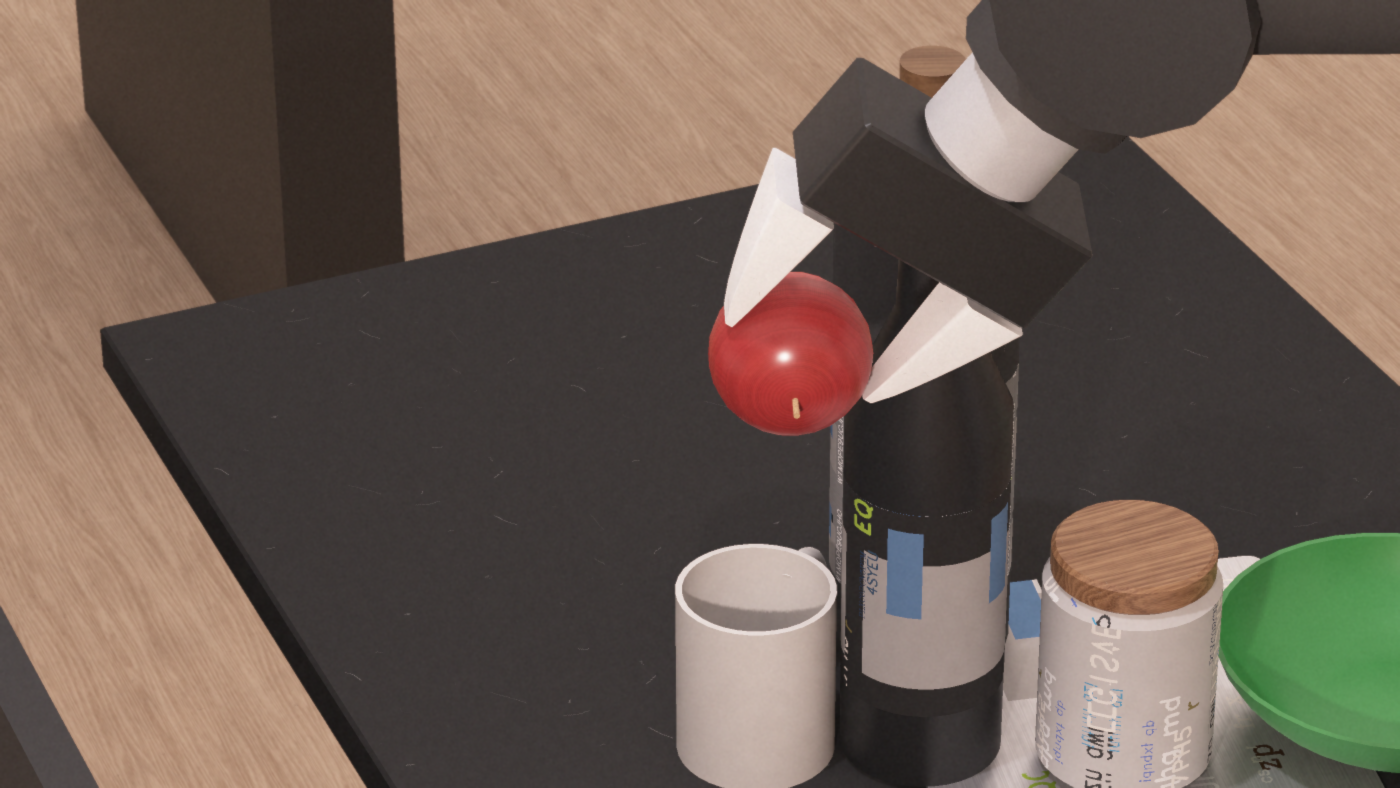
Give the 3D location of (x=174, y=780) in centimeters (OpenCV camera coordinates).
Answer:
(-41.2, 30.3, 354.0)

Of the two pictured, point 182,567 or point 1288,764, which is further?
point 182,567

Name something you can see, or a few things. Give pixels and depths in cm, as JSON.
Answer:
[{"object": "jar", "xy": [1128, 647], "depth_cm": 203.1}]

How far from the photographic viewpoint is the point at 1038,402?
238.2cm

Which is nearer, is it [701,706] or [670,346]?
[701,706]

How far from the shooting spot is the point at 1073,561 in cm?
203.8

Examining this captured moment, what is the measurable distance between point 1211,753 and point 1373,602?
0.459 ft

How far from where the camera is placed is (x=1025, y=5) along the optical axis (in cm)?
170.4

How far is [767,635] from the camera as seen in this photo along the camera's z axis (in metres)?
2.048

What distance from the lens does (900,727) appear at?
6.816 ft

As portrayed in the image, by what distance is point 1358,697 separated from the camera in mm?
2145

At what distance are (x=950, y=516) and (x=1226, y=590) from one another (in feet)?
0.653

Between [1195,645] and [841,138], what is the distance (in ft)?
1.277

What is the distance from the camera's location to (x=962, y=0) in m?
4.676

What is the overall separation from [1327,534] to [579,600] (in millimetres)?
380

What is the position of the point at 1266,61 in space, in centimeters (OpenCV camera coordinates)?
(57.2, -33.6, 455.9)

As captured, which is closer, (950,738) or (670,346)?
(950,738)

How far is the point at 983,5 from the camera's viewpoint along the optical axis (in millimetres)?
1756
